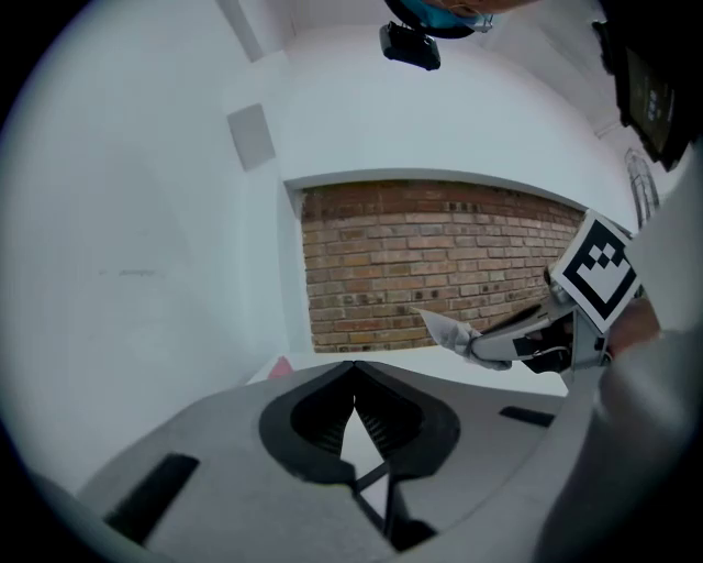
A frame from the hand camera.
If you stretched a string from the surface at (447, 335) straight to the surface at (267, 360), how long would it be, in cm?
61.9 cm
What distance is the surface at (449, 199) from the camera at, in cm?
70.6 cm
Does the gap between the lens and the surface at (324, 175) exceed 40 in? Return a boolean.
false
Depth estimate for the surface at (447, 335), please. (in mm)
188 mm
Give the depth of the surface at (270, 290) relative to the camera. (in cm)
54.8 cm
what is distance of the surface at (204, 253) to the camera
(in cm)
37.2 cm
